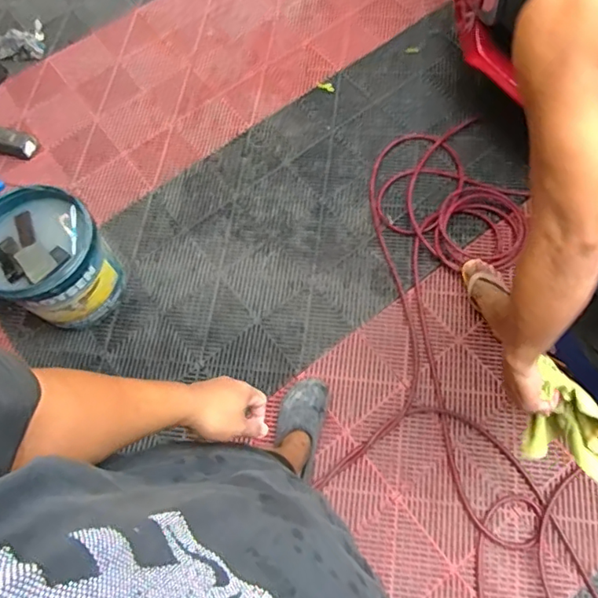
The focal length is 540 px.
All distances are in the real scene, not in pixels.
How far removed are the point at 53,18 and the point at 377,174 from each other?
157.5 cm

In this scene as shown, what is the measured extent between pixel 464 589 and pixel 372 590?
0.974 meters

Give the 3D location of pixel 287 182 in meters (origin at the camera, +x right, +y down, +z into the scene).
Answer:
(-0.038, -0.380, 1.760)

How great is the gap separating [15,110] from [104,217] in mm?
631

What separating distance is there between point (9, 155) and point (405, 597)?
1.892 metres

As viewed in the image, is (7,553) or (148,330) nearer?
(7,553)

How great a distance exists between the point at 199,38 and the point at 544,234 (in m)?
1.860

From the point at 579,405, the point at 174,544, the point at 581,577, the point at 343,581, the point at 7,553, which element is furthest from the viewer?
the point at 581,577

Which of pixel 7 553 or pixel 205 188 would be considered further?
pixel 205 188

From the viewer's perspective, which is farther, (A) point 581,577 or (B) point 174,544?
(A) point 581,577

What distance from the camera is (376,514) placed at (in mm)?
1329

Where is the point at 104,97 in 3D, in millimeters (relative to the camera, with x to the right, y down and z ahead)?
(-717, -743, 2003)

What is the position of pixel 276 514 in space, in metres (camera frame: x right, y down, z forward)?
(-0.016, 0.157, 0.400)

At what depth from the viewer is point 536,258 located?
0.657m

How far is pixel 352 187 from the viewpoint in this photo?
171.6 centimetres

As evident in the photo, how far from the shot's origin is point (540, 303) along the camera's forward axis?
68.1 cm

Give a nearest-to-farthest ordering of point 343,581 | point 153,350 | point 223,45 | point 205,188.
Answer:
point 343,581
point 153,350
point 205,188
point 223,45

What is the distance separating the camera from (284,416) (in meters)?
1.388

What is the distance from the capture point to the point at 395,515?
4.331 ft

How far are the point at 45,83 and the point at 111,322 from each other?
3.602 feet

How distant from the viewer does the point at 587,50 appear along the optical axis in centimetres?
55.8

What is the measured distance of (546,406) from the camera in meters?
0.808

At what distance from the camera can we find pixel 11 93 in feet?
6.933
